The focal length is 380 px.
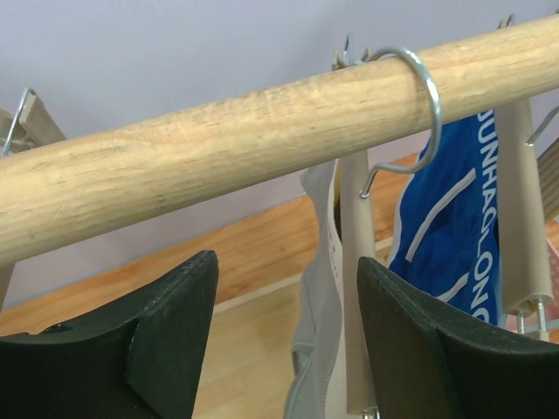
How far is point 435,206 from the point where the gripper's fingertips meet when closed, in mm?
255

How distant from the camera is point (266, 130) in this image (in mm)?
107

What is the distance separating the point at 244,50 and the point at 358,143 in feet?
1.325

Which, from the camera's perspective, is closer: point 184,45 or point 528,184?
point 528,184

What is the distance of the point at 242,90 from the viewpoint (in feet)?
1.716

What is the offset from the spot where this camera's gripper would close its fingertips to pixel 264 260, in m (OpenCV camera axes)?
(-0.029, 0.076, 0.562)

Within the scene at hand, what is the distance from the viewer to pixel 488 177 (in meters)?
0.274

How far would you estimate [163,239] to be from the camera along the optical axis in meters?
0.702

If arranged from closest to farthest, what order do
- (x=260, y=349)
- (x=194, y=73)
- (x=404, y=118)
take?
1. (x=404, y=118)
2. (x=194, y=73)
3. (x=260, y=349)

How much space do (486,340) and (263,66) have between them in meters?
0.494

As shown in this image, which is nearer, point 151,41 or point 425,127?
point 425,127

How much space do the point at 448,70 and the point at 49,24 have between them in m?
0.389

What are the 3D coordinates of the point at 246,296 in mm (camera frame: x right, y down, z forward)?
(-54, 142, 617)

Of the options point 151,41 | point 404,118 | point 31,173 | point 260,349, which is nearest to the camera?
point 31,173

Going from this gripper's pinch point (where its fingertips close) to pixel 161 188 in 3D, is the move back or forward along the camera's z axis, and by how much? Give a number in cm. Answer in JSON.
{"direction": "back", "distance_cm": 4.7}

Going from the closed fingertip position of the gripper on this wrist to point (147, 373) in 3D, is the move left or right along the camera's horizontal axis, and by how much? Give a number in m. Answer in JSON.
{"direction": "left", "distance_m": 0.030}

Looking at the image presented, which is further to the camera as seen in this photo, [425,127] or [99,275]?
[99,275]

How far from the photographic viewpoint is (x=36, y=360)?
49 mm

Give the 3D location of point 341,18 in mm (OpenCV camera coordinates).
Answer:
(83, -255, 503)

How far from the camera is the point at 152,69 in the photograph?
17.35 inches

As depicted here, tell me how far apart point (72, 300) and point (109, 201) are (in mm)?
666

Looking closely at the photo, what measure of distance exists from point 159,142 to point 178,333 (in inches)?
2.17

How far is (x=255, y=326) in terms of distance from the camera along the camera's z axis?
24.98 inches

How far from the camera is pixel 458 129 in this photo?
0.340 meters

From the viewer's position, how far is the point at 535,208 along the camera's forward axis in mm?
189

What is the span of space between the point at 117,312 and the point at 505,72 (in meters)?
0.140

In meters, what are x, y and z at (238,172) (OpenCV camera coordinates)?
(-0.012, -0.011, 0.108)
